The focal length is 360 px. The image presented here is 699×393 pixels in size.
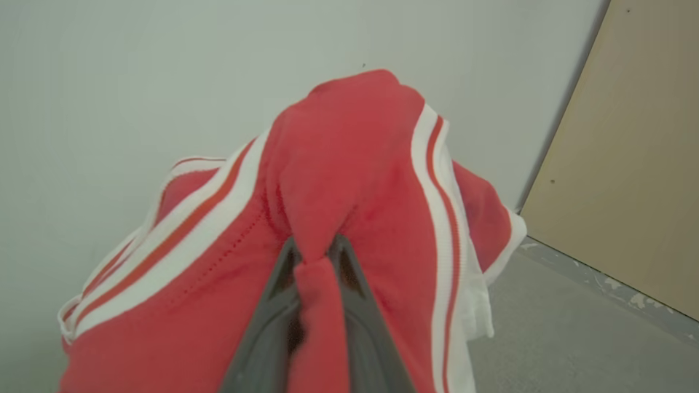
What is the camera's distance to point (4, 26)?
0.264m

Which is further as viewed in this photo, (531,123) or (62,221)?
(531,123)

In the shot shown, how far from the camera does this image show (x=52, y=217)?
12.96 inches

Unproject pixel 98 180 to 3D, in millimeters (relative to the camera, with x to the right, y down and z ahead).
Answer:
(-264, -18, 351)

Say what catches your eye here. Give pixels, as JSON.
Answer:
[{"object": "garment", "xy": [347, 170]}]

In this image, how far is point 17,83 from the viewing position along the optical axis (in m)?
0.280

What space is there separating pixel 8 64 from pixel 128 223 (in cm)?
18.6

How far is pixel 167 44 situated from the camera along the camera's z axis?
0.361 m

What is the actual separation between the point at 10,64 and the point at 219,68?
7.69 inches

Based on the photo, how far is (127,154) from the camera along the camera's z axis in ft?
1.199

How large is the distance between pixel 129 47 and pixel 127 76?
0.027 metres

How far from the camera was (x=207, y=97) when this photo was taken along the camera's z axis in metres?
0.410

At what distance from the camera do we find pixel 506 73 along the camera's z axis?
900mm

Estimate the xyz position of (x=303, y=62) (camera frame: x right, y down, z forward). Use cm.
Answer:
(-6.2, -17.8, 49.2)

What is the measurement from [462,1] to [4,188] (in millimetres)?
734

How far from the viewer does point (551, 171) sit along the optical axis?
1.162 meters

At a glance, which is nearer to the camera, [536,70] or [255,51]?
[255,51]

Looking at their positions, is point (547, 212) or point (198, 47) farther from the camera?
point (547, 212)
